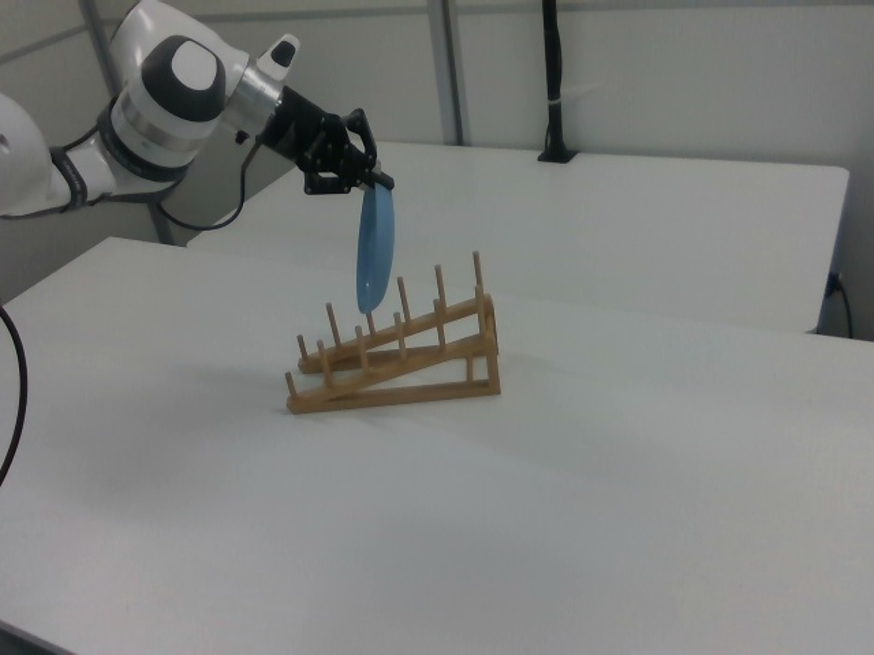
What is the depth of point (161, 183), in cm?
92.8
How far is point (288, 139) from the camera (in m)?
0.986
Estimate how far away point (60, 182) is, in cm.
83.0
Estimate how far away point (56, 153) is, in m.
0.855
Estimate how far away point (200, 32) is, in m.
0.924
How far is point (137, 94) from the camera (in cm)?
85.1
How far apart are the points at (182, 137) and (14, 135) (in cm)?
20.9
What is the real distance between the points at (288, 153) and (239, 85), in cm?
10.0
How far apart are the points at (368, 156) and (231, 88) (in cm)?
18.6
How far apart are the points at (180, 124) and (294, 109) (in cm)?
16.2
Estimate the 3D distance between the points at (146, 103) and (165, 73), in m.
0.036
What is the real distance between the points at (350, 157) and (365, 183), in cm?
4.8
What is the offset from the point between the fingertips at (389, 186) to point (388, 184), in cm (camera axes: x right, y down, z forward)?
-0.1, 0.1, -1.4
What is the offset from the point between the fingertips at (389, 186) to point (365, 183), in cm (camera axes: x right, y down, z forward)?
-3.1, -0.1, -1.4
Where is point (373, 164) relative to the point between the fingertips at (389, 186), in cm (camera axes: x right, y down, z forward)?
-1.9, -2.3, -2.7
